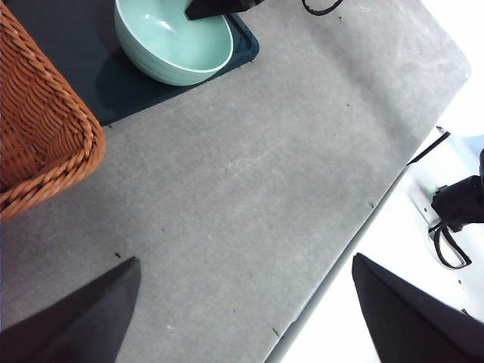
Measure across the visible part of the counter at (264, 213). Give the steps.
True size: about 25.4 cm
Endpoints: (158, 104), (324, 274)
Size in pixels = sqrt((324 - 158)^2 + (274 - 104)^2) = 238 px
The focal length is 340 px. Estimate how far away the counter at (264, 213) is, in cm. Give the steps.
Distance = focal length * true size / size in pixels = 340 * 25.4 / 238 = 36.3 cm
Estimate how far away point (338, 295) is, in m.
0.370
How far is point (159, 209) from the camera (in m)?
0.316
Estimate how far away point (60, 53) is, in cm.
32.8
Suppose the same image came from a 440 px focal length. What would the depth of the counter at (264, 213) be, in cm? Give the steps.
Distance = focal length * true size / size in pixels = 440 * 25.4 / 238 = 47.0 cm
